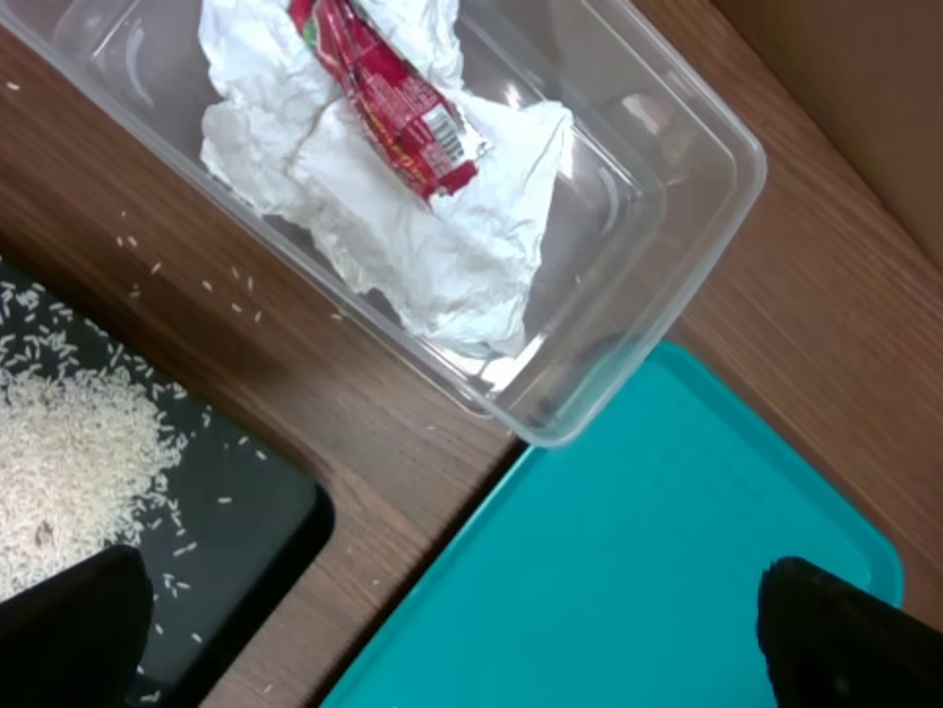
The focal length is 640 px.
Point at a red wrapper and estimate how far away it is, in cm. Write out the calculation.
Pixel: (427, 140)
Endpoints: (358, 113), (409, 64)
Span in the image = sqrt((409 - 358)**2 + (113 - 64)**2) = 71 px
Physical span ~ 3.8 cm
Distance from the camera = focal length * physical span / span in the image = 640 * 3.8 / 71 = 34.3 cm
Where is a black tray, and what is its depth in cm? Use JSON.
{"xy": [262, 533], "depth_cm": 37.4}
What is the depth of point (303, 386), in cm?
37.5
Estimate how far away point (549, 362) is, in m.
0.399
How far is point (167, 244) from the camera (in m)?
0.353
